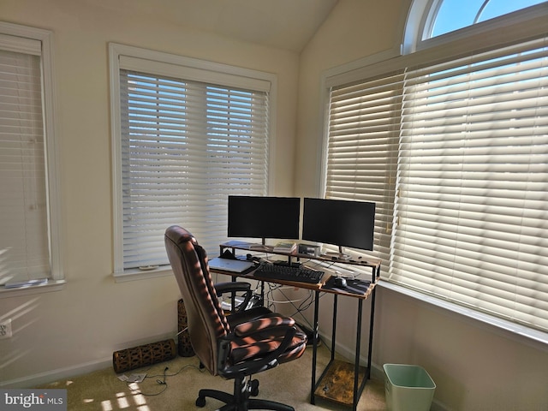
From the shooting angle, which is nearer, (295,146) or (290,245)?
(290,245)

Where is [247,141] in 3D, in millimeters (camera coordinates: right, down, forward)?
(-243, -592, 3021)

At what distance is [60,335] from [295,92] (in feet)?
9.12

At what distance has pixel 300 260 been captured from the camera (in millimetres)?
3020

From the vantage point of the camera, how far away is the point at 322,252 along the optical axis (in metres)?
2.79

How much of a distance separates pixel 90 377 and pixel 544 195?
304cm

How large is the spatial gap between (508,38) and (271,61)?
72.9 inches

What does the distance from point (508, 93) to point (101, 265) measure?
9.23 feet

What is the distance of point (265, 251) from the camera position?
8.28ft

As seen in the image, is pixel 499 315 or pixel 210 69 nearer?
pixel 499 315

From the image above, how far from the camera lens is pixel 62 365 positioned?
230cm

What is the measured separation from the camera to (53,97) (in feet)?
7.06

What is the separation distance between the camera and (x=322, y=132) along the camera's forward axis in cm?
288

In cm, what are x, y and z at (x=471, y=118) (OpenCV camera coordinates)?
(115, -50, 189)

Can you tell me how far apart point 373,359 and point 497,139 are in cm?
174

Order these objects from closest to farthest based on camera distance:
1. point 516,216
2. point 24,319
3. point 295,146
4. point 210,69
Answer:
point 516,216, point 24,319, point 210,69, point 295,146

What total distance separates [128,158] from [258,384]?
1.89m

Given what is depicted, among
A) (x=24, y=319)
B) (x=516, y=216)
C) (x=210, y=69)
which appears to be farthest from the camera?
(x=210, y=69)

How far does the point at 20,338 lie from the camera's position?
7.09ft

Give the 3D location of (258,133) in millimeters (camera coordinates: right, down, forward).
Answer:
(-150, -684, 3074)

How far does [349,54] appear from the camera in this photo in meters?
2.59

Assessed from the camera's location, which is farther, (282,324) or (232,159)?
(232,159)

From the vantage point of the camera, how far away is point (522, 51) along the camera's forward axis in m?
1.67
